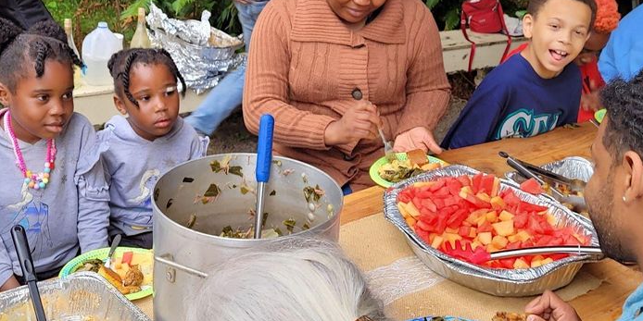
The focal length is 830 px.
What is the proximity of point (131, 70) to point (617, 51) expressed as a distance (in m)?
2.36

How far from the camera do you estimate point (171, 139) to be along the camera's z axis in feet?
9.96

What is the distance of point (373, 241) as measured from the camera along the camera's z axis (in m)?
2.48

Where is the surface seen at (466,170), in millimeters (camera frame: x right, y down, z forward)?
(469, 32, 2774)

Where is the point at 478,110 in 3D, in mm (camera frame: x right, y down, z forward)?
(642, -208, 3498)

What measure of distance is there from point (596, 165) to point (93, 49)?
400 cm

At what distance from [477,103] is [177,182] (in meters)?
1.94

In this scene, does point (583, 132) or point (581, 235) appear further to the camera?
point (583, 132)

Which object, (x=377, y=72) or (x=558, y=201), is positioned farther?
(x=377, y=72)

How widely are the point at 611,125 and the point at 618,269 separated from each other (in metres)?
0.83

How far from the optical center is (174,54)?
5409 millimetres

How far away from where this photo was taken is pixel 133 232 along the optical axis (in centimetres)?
299

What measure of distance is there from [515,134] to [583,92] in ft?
2.78

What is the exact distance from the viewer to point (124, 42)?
667 cm

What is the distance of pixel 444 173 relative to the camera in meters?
2.75

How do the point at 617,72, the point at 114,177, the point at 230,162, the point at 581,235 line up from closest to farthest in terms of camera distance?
1. the point at 230,162
2. the point at 581,235
3. the point at 114,177
4. the point at 617,72

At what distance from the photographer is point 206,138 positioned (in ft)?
10.5

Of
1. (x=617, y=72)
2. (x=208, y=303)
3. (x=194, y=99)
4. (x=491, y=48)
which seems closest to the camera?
(x=208, y=303)

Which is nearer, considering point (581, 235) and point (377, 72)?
point (581, 235)

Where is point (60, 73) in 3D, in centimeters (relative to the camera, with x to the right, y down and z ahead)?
(-84, -28, 262)

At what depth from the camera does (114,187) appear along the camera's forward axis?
299 centimetres

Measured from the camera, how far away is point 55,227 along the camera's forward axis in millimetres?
2777

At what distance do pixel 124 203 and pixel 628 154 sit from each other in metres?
1.88
